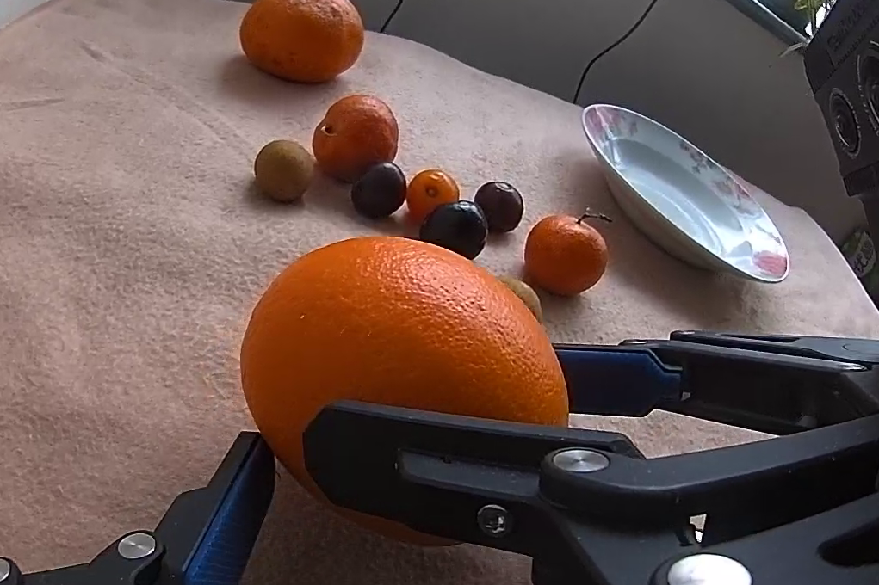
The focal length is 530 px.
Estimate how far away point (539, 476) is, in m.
0.065
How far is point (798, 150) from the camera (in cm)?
63.3
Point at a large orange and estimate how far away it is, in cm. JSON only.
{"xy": [390, 322], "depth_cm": 9.4}
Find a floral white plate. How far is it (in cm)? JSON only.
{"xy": [672, 189], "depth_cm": 36.3}
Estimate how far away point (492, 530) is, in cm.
6.4
